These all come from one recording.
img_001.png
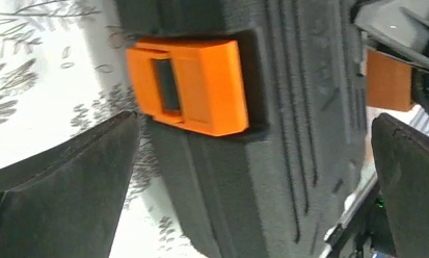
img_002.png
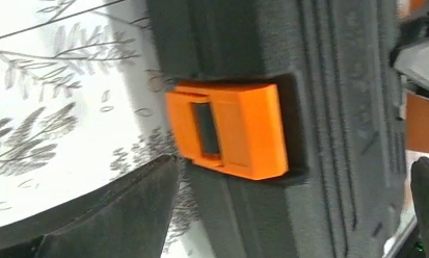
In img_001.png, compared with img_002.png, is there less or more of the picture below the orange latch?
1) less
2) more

2) more

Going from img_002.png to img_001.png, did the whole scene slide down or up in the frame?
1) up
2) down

1) up

